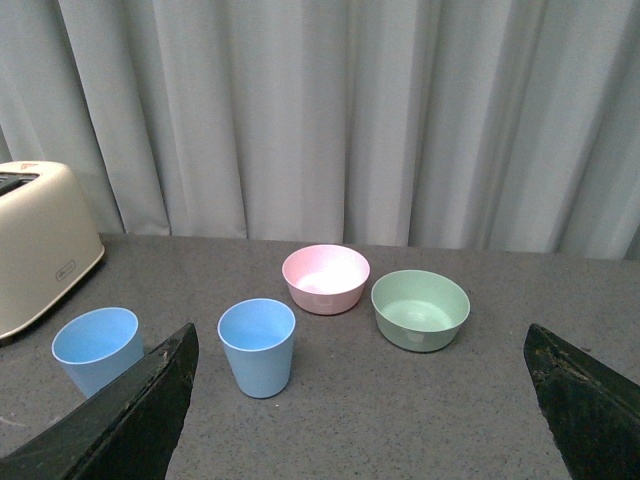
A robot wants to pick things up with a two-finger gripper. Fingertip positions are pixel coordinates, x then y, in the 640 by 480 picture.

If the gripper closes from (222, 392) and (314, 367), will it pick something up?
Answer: No

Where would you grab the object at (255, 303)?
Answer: [[214, 350], [302, 337]]

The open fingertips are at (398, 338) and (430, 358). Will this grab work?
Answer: No

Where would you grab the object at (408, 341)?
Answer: [[371, 321], [432, 360]]

